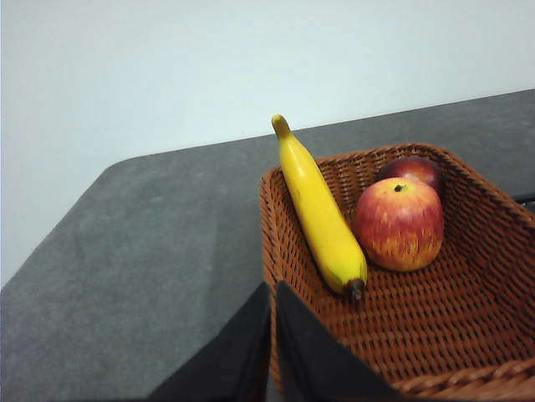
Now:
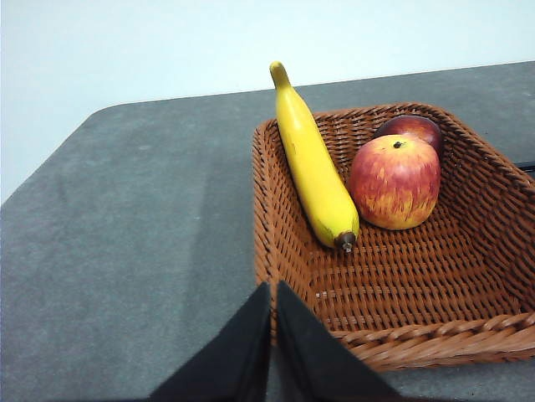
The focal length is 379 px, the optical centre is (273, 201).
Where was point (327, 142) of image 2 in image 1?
[331, 186]
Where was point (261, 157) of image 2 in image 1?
[267, 206]
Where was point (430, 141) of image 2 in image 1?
[430, 182]
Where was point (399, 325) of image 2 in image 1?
[415, 373]
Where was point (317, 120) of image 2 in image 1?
[320, 165]
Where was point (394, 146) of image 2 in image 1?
[395, 189]
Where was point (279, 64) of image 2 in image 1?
[280, 117]
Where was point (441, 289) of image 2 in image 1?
[454, 331]
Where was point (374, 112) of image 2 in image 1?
[375, 154]
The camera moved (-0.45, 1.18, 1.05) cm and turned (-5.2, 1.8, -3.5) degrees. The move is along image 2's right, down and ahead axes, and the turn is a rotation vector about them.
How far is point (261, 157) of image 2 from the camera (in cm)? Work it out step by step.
Match in image 1: (267, 206)
Lens distortion: small
Without the rotation = (267, 206) rotated by (5.2, -1.8, 3.5) degrees = (256, 171)
Shift in y = 171 − 157 = 14 px
Pixels from centre = 171 − 201 = -30 px
Depth = (focal length × move down − pixels from centre × move ahead) ÷ shift = (379 × 1.18 − (-30) × 1.05) ÷ 14 = (447.22 − (-31.5)) ÷ 14 = 478.72 ÷ 14 = 34.2 cm
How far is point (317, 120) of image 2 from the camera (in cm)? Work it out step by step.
Match in image 1: (320, 165)
Lens distortion: small
Without the rotation = (320, 165) rotated by (5.2, -1.8, 3.5) degrees = (312, 133)
Shift in y = 133 − 120 = 13 px
Pixels from centre = 133 − 201 = -68 px
Depth = (focal length × move down − pixels from centre × move ahead) ÷ shift = (379 × 1.18 − (-68) × 1.05) ÷ 13 = (447.22 − (-71.4)) ÷ 13 = 518.62 ÷ 13 = 39.9 cm
